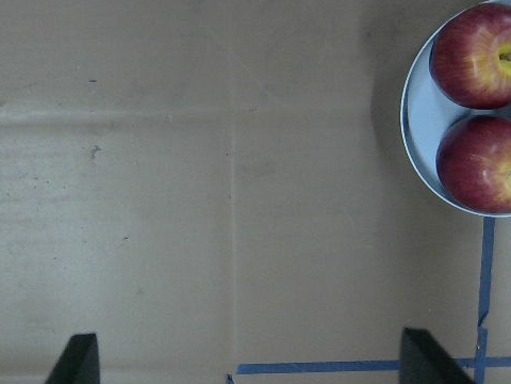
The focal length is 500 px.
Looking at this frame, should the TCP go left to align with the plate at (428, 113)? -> no
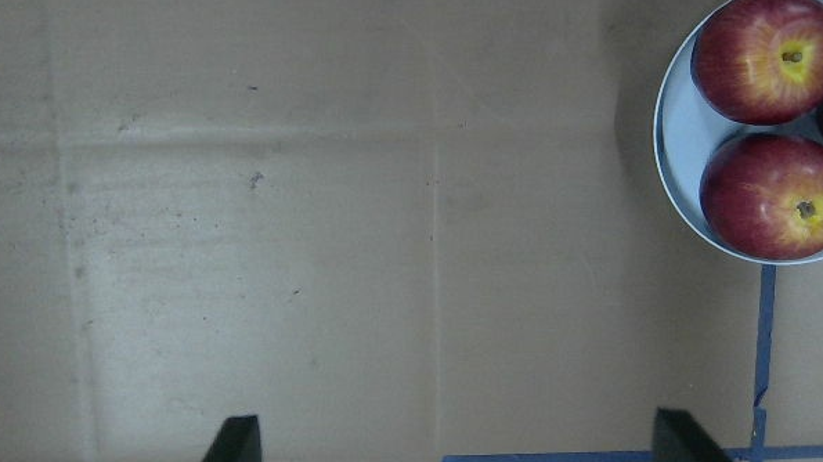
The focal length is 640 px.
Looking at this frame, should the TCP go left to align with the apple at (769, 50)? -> no
